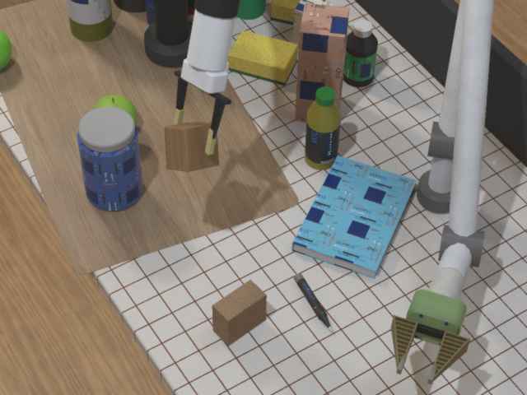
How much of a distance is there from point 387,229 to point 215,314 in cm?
31.3

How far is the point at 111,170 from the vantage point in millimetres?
1782

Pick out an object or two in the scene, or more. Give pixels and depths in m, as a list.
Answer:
- bottle (360,55): 1.988 m
- sponge (263,58): 2.031 m

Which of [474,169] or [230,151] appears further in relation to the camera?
[230,151]

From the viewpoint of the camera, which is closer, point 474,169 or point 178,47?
point 474,169

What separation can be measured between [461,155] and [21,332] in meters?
1.438

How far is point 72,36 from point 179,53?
21.0cm

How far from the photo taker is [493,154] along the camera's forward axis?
6.395ft

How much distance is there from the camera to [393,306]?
1752 millimetres

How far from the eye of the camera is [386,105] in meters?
2.017

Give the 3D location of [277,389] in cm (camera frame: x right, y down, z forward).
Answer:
(2.0, 26.4, 165.8)

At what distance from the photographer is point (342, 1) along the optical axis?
218.7 cm

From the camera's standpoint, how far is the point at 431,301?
1584 mm

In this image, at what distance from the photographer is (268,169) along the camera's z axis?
191.9 centimetres

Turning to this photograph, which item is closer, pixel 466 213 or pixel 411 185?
pixel 466 213

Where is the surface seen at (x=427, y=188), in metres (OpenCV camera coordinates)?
(0.252, -0.013, 1.853)

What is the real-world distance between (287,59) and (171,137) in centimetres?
45.7

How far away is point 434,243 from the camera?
182.9cm
